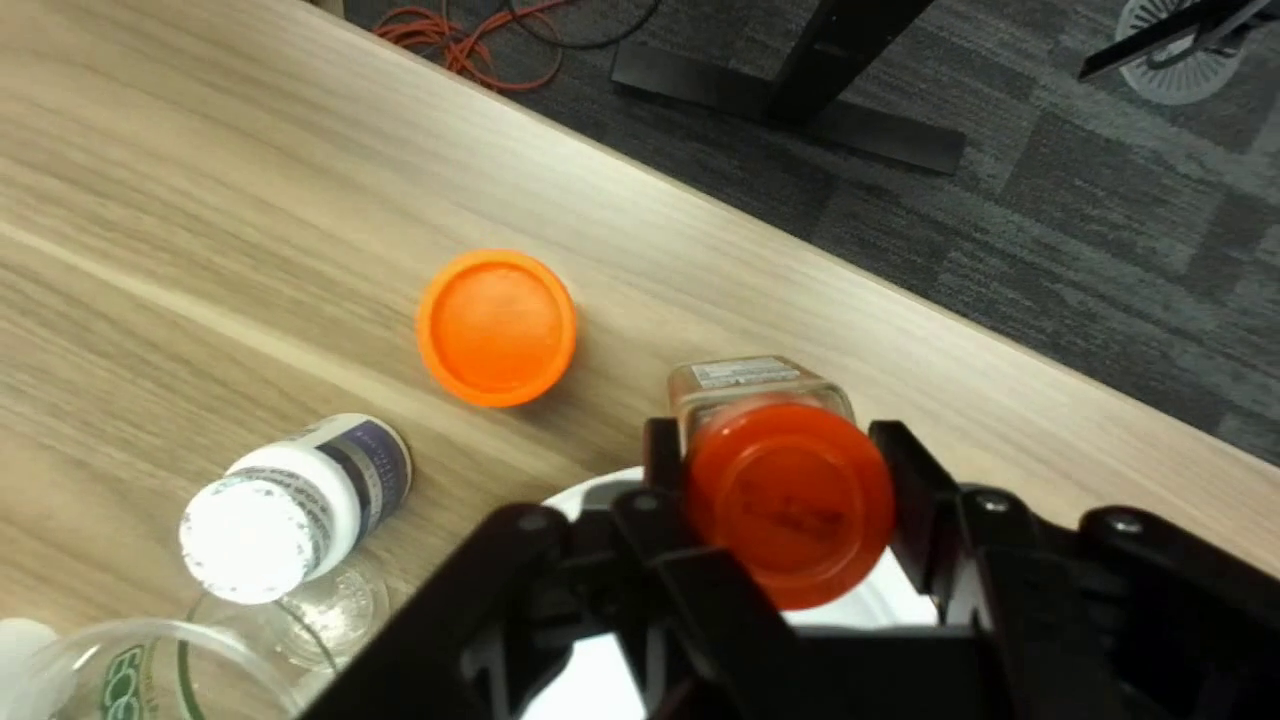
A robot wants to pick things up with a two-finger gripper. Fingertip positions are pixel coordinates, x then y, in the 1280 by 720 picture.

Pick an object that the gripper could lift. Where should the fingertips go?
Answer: [[475, 226], [552, 415]]

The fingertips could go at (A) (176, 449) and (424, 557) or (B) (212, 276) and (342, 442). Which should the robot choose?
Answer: A

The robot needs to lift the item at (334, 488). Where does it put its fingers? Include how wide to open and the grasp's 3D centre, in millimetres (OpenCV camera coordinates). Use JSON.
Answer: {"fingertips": [[239, 421], [359, 584]], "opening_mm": 67, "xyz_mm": [-115, 47, 246]}

